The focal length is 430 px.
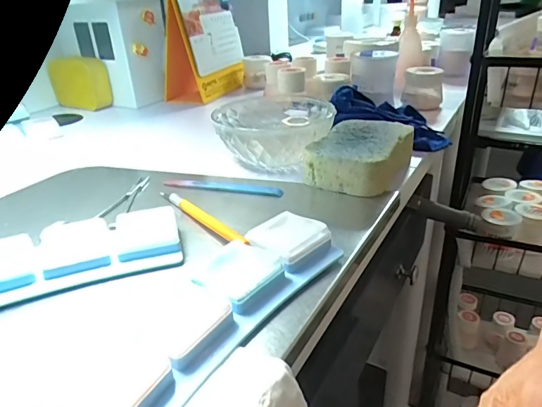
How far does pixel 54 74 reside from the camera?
26.82 inches

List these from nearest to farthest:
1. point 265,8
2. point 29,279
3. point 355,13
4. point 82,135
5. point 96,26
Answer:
point 29,279, point 82,135, point 96,26, point 265,8, point 355,13

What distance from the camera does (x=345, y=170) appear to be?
1.181 ft

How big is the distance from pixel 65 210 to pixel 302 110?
260mm

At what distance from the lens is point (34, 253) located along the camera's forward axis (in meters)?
0.281

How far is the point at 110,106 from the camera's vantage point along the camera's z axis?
684mm

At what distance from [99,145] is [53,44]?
0.272m

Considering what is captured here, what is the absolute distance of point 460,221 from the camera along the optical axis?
459 mm

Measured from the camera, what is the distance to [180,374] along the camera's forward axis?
0.200 metres

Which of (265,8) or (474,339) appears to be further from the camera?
(265,8)

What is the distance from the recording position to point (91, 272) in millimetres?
276

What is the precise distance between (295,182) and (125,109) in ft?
1.280

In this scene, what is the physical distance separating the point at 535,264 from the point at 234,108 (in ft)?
1.652

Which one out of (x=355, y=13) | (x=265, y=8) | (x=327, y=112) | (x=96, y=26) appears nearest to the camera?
(x=327, y=112)

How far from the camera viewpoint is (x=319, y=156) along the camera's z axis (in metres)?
0.370

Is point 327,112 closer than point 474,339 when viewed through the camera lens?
Yes

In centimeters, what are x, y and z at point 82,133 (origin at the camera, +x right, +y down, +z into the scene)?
(-25.4, -9.5, 58.2)

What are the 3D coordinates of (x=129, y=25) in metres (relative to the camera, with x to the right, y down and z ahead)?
(-0.207, -0.261, 0.632)

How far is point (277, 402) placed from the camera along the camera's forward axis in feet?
0.645

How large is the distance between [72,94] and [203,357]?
59.5 cm

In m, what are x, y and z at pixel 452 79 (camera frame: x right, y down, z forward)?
(0.312, -0.214, 0.741)

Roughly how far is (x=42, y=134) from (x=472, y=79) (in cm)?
58.0
